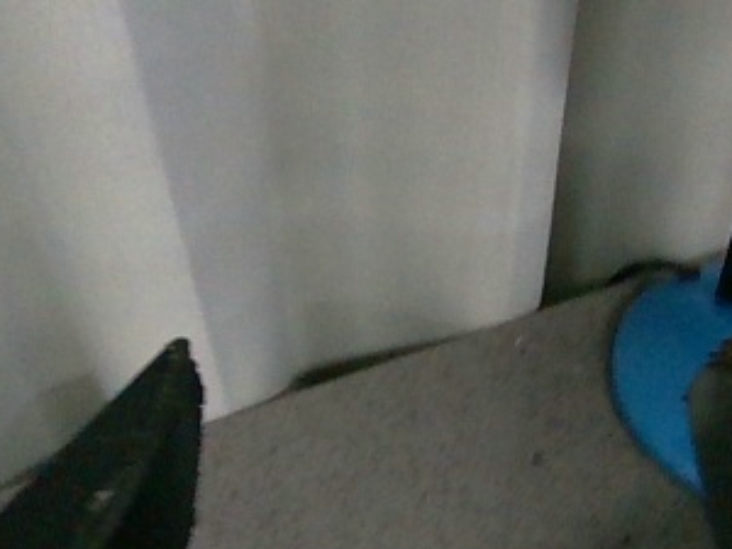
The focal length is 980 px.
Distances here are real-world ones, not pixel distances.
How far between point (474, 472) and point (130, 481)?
0.379 meters

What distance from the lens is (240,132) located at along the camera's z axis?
1.198 ft

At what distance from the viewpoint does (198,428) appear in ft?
0.337

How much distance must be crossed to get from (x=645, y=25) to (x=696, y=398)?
344mm

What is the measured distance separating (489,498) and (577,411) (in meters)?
0.063

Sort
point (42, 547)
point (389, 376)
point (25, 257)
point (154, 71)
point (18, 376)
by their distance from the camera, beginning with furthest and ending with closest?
point (389, 376)
point (18, 376)
point (25, 257)
point (154, 71)
point (42, 547)

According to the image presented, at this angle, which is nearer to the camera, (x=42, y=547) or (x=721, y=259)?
(x=42, y=547)

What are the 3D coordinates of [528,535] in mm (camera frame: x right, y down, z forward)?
(68, 109, 423)

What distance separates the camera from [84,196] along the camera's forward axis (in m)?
0.348

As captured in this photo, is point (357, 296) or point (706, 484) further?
point (357, 296)

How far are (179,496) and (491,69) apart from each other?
11.93 inches

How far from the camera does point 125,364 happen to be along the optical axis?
427mm

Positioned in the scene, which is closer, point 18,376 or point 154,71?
point 154,71

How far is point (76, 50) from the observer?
0.979ft

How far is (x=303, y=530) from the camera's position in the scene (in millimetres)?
430

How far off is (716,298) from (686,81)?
10.7 cm

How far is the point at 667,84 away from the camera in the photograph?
0.439 meters

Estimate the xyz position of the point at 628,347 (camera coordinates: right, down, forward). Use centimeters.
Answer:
(12.5, 3.4, 47.3)

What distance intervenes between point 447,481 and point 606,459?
0.235 feet

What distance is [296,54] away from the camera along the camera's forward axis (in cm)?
35.9

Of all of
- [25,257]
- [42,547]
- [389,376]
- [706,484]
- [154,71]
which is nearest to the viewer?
[42,547]

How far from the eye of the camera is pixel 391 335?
0.497m

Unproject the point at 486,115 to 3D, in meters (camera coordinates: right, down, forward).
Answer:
(0.049, -0.065, 0.391)
